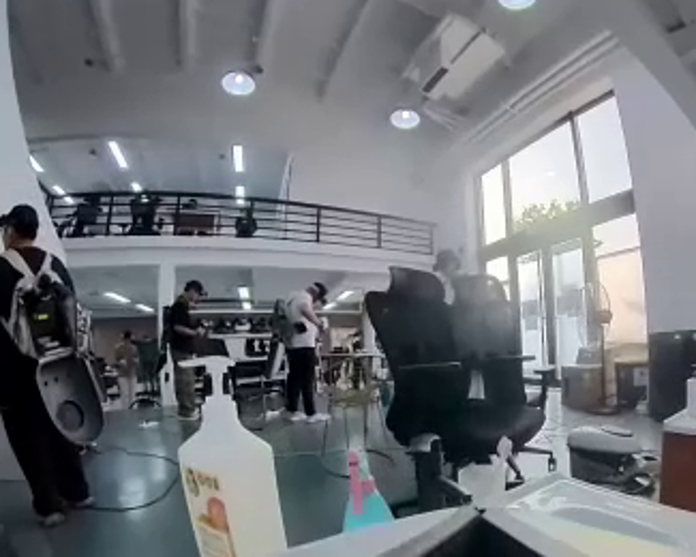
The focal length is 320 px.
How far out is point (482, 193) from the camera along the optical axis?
5.982 m

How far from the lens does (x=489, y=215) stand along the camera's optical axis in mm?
5754

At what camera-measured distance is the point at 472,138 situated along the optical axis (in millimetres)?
5576

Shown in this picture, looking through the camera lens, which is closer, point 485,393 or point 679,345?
point 485,393

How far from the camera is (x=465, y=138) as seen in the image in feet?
18.464

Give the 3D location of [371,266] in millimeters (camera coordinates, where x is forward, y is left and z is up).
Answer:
(6120, -419, 221)

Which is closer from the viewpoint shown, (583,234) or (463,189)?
(583,234)

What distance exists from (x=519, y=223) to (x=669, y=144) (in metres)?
2.749

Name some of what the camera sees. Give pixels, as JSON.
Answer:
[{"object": "cup", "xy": [485, 483]}]

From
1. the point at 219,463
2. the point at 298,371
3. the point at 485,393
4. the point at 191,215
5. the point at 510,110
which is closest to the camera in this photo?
the point at 219,463

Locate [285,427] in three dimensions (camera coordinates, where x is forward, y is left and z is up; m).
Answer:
(3.228, 0.707, -1.476)

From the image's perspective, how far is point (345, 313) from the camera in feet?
20.886

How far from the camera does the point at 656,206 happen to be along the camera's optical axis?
8.361 ft

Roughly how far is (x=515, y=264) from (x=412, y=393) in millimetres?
4563

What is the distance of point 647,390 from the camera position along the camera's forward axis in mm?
1966

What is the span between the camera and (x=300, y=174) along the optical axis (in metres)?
6.374

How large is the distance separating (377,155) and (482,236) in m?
2.689

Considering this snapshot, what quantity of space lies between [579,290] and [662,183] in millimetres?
1828
